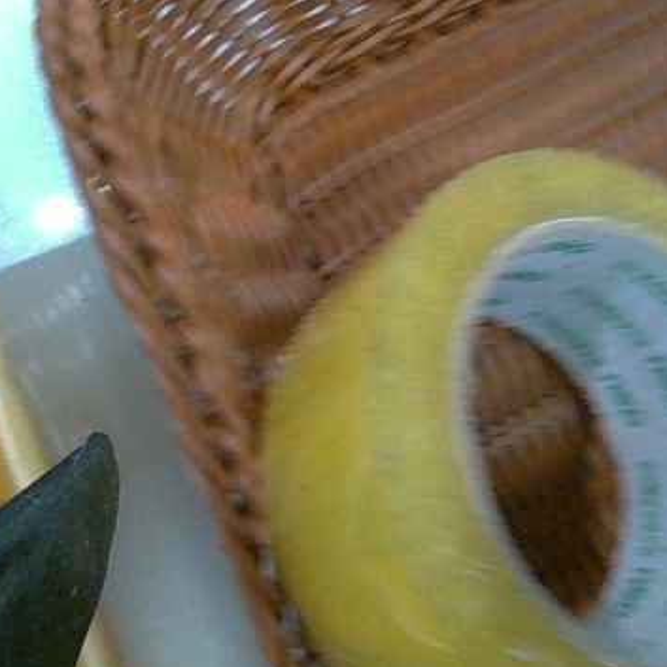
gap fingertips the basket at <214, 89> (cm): 15
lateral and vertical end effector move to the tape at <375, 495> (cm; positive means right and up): [0, -2]
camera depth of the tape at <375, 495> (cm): 13
